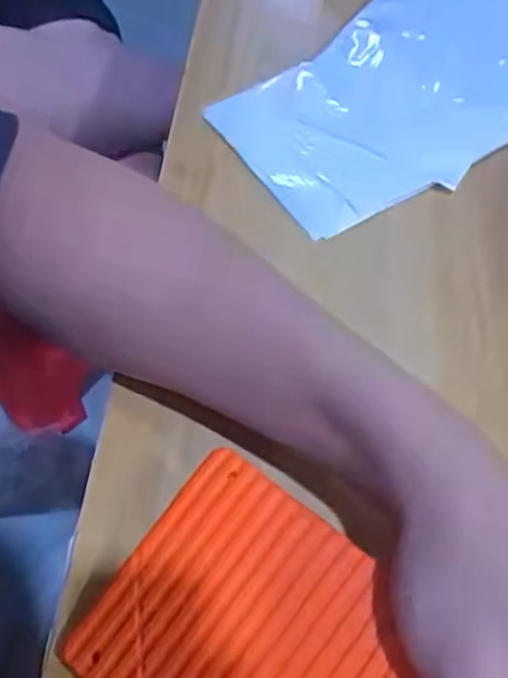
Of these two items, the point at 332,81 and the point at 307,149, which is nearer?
the point at 307,149

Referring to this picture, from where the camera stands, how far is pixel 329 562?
0.757 ft

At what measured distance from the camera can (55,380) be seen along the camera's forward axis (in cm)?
101.8

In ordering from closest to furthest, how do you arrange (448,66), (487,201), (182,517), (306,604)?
1. (306,604)
2. (182,517)
3. (487,201)
4. (448,66)

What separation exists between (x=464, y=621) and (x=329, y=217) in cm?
23.7

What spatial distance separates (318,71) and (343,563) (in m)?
0.334

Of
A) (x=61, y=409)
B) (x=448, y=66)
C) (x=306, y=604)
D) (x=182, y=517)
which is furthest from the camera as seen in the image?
(x=61, y=409)

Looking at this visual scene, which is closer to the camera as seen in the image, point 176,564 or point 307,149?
point 176,564

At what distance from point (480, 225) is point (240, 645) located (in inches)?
10.69

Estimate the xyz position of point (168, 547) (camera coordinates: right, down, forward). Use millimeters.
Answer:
(-33, 80, 250)

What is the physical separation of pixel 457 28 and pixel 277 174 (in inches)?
7.51

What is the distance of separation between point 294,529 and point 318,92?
0.304 m

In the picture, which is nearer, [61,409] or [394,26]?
[394,26]

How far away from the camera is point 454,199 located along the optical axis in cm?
38.8

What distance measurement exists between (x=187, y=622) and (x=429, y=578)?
0.312 feet

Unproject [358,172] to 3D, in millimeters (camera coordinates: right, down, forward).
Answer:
(61, -96, 382)

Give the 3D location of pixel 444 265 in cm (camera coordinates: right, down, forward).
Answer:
(11.2, -4.3, 38.3)

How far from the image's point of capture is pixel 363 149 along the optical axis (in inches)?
15.46

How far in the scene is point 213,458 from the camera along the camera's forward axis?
257 mm

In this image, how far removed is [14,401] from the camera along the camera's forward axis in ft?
3.459

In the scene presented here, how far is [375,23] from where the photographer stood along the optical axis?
1.513 feet

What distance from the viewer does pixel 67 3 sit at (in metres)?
0.756

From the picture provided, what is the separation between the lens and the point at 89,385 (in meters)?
1.013
